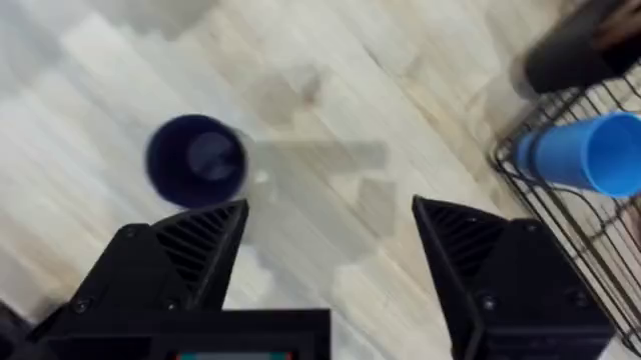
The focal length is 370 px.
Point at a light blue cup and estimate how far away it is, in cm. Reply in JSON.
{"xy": [602, 148], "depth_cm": 37.2}
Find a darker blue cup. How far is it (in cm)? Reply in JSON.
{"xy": [196, 155], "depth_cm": 36.7}
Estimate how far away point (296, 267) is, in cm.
41.2
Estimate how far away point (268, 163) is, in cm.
39.6
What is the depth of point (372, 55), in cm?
40.5
